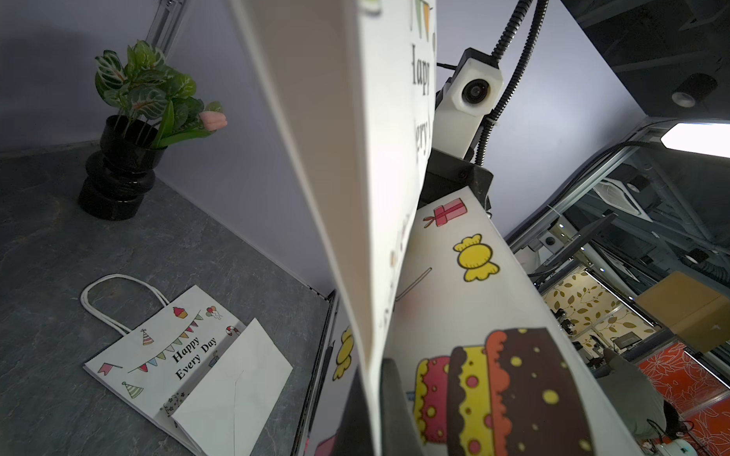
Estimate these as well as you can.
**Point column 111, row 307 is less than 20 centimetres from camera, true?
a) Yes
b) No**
b

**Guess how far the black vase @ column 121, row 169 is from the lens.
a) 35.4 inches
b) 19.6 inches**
b

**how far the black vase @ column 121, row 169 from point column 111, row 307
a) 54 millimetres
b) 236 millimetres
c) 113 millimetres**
b

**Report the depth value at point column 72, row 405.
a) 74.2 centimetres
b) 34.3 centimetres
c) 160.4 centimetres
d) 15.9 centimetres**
b

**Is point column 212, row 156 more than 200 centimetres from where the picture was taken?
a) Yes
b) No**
b

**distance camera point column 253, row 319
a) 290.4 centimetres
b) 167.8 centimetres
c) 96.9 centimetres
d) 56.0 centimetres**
d

